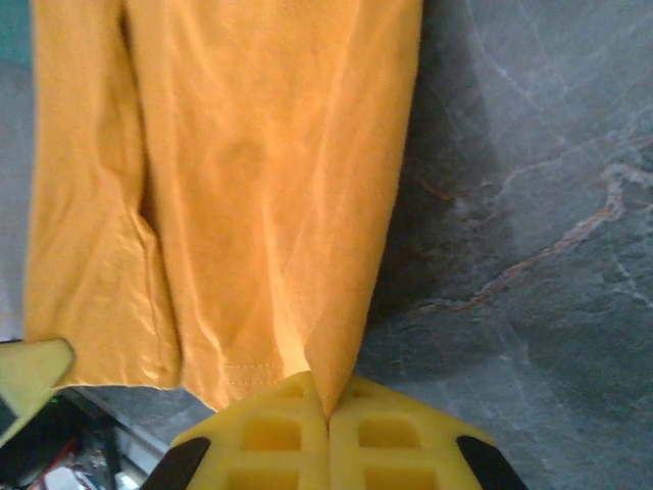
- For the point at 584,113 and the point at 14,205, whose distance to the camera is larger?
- The point at 14,205
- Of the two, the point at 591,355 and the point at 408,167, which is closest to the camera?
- The point at 591,355
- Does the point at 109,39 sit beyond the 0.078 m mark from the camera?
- Yes
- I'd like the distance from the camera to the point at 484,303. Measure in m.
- 0.102 m
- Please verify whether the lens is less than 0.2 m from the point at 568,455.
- Yes
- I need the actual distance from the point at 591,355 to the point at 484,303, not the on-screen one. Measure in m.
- 0.025 m
